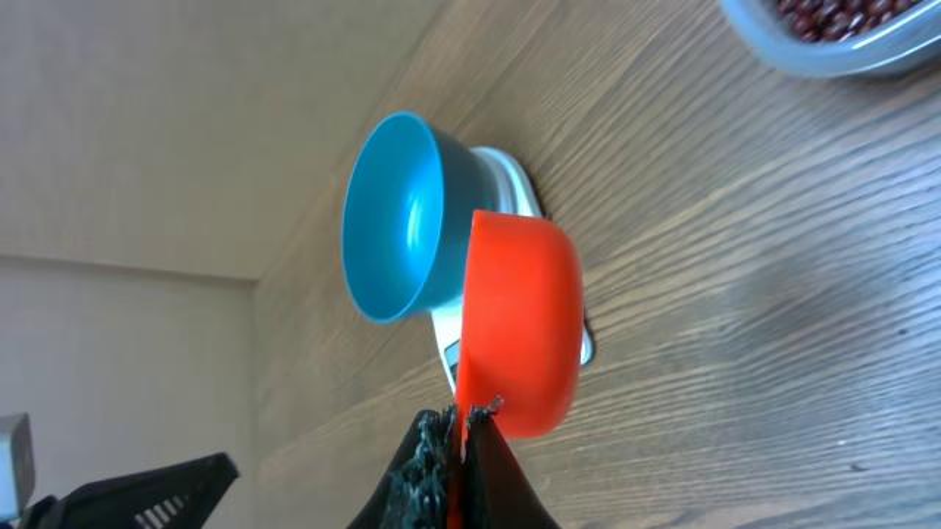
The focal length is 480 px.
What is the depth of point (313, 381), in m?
0.732
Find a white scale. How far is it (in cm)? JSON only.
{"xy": [518, 203], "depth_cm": 37.4}
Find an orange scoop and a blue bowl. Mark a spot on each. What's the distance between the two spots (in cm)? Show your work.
Orange scoop: at (524, 306), depth: about 10.7 cm
Blue bowl: at (419, 182), depth: about 44.1 cm
Offset across the image: about 10.0 cm
Depth offset = 44.1 - 10.7 = 33.4 cm
Straight-line distance = sqrt(offset across the image^2 + depth offset^2) = sqrt(10.0^2 + 33.4^2) = 34.9 cm
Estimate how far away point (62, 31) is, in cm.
47.8
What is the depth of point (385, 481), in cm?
6.6
